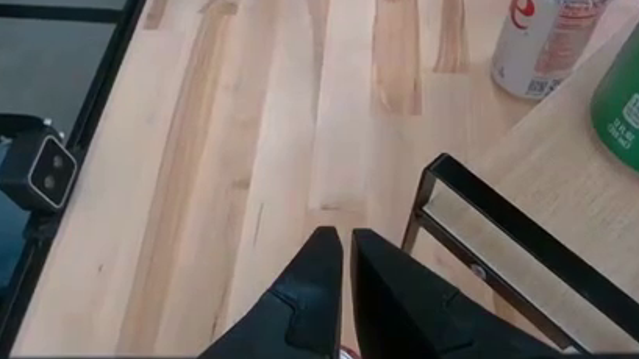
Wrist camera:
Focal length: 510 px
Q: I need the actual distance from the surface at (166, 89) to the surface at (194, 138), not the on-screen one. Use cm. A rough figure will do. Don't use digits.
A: Six centimetres.
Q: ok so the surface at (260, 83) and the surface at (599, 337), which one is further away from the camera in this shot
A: The surface at (260, 83).
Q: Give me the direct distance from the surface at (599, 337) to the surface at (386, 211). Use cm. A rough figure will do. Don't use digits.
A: Twenty centimetres.
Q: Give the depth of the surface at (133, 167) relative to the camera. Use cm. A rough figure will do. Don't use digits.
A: Forty-one centimetres.
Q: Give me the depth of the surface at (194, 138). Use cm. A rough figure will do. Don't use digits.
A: Forty-two centimetres.
